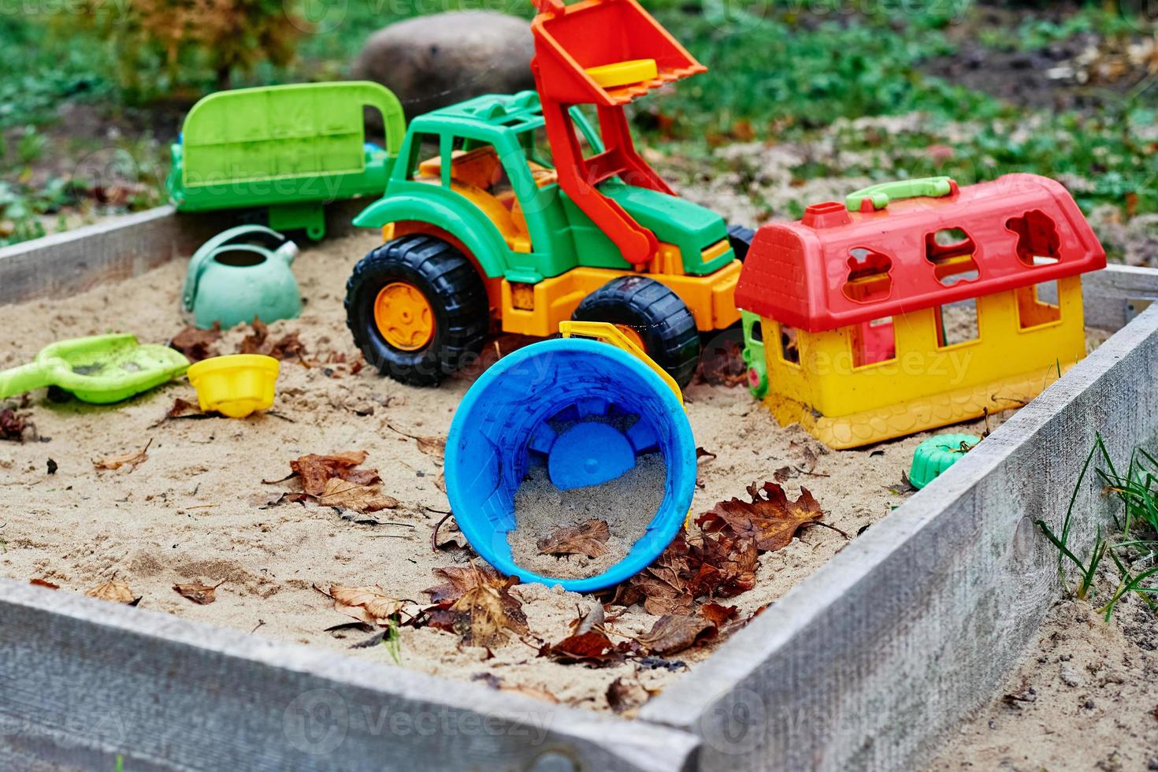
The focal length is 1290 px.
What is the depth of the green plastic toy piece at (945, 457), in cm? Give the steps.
Endpoints: (912, 486), (975, 435)
True size ≈ 18.7 cm
Size in the image = sqrt((975 - 912)^2 + (486 - 435)^2) = 81 px
Depth = focal length * true size / size in the image = 1290 * 18.7 / 81 = 297.8 cm
